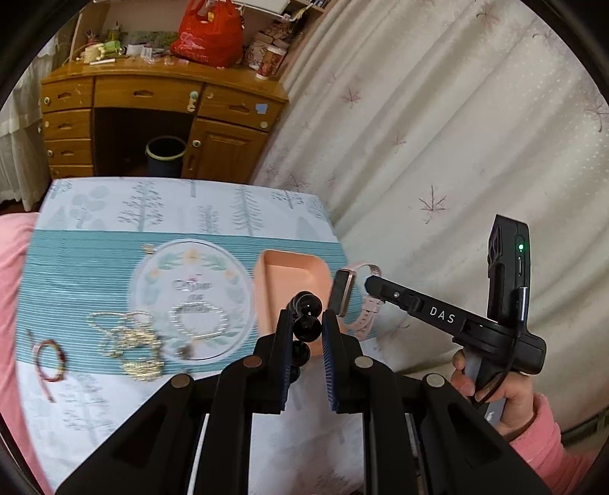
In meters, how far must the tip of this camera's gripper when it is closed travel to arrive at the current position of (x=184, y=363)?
0.236

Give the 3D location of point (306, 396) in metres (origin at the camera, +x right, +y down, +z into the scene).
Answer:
(0.005, 0.215, 0.321)

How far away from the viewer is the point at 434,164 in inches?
13.18

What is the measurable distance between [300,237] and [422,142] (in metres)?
0.332

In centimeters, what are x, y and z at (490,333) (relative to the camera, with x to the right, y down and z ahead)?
(11.6, 4.6, 10.5)

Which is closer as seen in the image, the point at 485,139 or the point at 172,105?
the point at 485,139

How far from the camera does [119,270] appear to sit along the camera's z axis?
0.277 metres

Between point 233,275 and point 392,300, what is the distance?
26.7 cm

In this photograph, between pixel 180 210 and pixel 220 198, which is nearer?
pixel 180 210

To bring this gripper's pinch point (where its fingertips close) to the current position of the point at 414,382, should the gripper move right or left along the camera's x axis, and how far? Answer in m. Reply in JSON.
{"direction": "right", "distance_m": 0.040}

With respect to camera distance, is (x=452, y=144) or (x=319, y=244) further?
(x=319, y=244)

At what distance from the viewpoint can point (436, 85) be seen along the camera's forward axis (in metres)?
0.327

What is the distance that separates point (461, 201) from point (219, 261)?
0.412 metres

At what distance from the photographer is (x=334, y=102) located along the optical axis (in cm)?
55.3

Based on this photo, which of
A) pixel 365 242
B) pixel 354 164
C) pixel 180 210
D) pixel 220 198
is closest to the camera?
pixel 180 210

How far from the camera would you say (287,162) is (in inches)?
29.18

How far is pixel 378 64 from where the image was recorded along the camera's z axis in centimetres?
43.7

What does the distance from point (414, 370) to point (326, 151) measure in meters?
0.617

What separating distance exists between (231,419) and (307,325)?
0.075 meters

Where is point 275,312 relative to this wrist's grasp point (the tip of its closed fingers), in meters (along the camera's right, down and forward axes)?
(-0.045, 0.053, 0.244)

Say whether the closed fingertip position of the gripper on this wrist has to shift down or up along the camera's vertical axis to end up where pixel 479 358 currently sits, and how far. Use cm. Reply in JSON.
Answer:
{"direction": "down", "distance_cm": 3.7}

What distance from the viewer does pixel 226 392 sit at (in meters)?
0.062

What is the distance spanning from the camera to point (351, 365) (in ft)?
0.259

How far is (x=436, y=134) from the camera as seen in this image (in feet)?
1.068

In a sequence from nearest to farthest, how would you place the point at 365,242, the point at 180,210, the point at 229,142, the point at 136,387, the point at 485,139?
the point at 136,387, the point at 485,139, the point at 180,210, the point at 365,242, the point at 229,142

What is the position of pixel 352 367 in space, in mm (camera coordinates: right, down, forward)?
(18, 40, 78)

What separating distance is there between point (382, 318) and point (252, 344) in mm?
286
